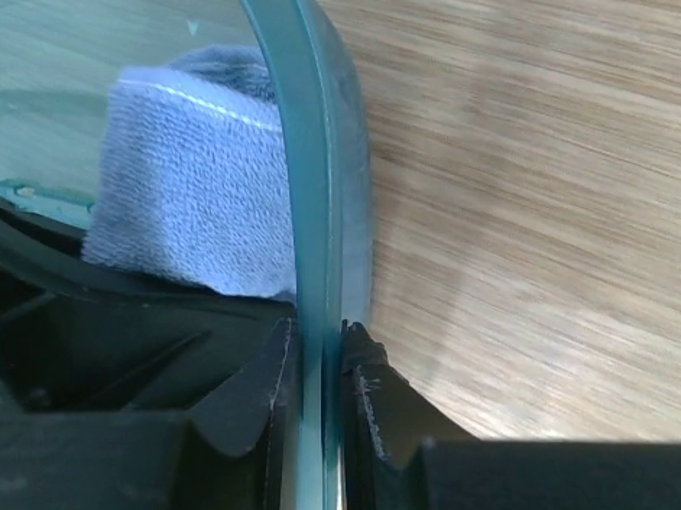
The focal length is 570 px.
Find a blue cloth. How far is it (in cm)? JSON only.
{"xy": [193, 204], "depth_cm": 14.4}
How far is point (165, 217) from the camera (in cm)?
14.6
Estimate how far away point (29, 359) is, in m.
0.119
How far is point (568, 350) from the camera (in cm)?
18.1
